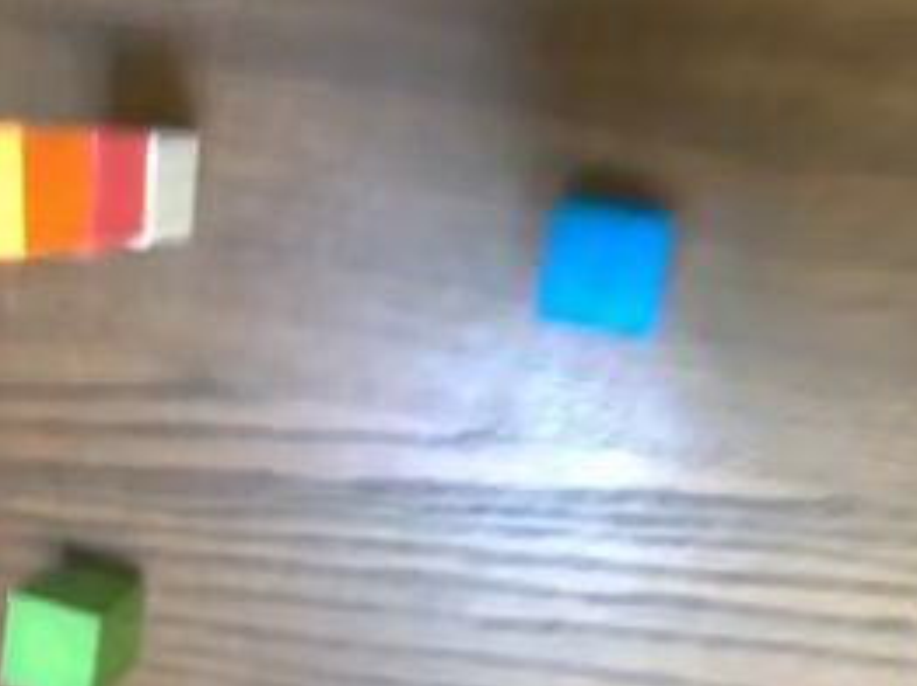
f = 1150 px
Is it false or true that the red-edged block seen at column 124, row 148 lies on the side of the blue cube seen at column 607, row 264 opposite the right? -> True.
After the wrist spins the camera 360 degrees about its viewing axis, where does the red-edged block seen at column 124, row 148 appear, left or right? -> Left.
